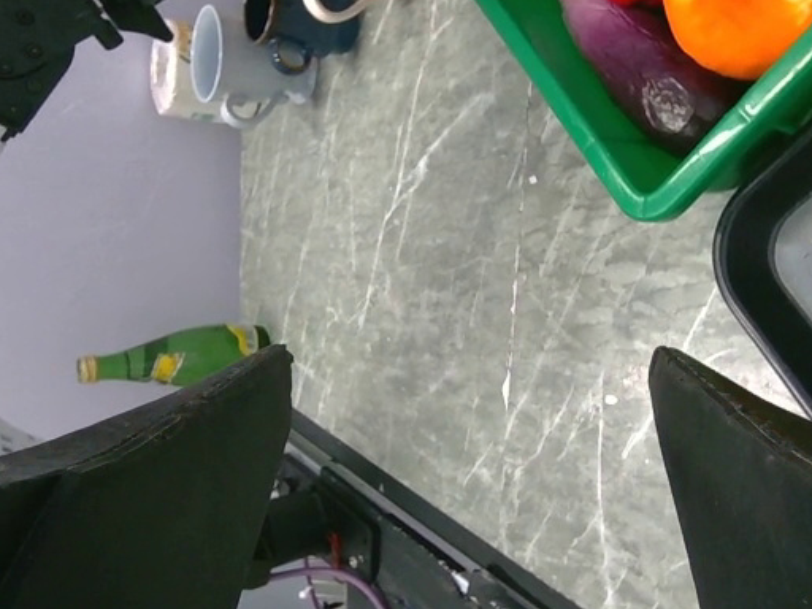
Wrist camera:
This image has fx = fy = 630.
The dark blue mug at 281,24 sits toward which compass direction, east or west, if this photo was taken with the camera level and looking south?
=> east
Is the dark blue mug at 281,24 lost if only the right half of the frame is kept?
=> yes
